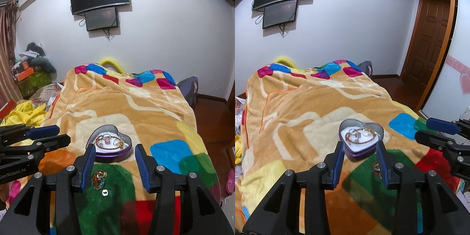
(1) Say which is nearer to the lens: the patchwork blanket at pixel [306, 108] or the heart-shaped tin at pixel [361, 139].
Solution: The heart-shaped tin.
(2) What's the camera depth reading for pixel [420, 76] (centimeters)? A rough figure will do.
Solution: 157 centimeters.
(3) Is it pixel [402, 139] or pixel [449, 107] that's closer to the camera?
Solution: Pixel [402, 139].
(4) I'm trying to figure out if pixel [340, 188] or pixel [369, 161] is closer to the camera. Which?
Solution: Pixel [340, 188].
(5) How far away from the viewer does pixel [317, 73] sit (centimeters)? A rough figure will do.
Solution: 70 centimeters.
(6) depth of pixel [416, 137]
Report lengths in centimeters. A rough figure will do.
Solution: 12 centimeters.
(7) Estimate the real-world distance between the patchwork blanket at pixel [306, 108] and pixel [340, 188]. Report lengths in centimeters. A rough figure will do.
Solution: 23 centimeters.
